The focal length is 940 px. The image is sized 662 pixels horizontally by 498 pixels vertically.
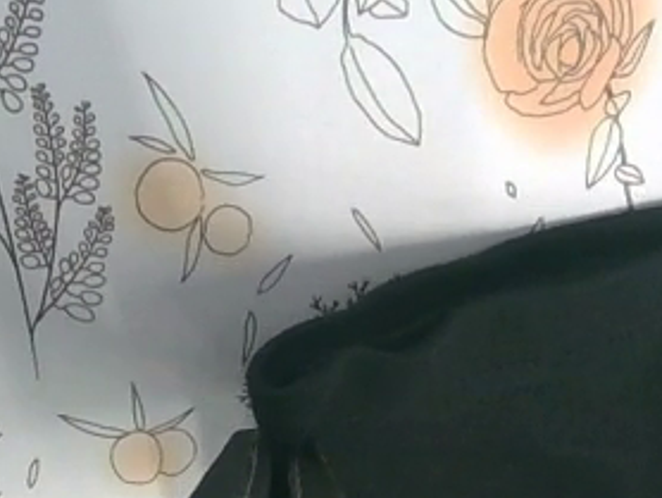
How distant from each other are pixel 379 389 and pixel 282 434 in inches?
0.75

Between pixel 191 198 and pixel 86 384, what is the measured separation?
35mm

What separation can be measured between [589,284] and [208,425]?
0.239 ft

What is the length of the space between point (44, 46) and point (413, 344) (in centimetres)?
7.8

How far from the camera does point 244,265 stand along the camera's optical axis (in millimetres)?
151

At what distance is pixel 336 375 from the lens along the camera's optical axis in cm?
16.0

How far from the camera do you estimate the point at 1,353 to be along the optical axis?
0.472 feet

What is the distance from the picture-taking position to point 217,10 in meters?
0.136

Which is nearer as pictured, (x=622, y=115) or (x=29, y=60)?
(x=29, y=60)

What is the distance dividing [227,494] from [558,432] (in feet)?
0.286

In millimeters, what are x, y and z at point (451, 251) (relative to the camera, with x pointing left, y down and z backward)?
(-20, 1, -162)

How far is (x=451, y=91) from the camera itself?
0.497 ft

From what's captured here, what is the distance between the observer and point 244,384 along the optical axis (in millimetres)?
159

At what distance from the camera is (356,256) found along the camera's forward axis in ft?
0.513

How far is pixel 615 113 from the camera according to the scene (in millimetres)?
162

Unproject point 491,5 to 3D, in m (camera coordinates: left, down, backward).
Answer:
(-0.024, -0.037, -0.148)

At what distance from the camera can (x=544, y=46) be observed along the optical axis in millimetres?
154

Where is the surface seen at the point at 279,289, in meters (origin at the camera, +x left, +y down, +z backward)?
(0.009, 0.007, -0.154)

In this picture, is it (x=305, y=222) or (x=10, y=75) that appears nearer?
(x=10, y=75)

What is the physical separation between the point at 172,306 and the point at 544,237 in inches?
2.57

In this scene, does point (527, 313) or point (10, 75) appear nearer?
point (10, 75)
